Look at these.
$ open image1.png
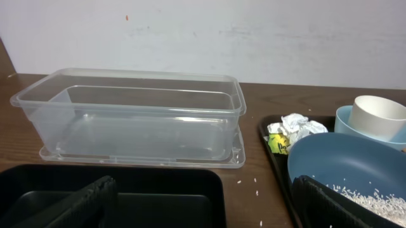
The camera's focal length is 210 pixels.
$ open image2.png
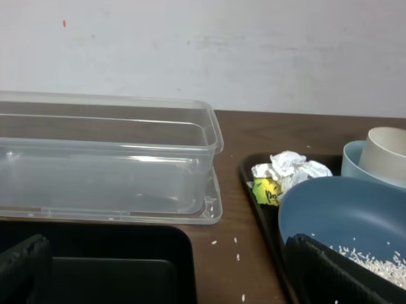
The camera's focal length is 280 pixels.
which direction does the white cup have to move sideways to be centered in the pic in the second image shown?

left

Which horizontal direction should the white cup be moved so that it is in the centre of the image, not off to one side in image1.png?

left

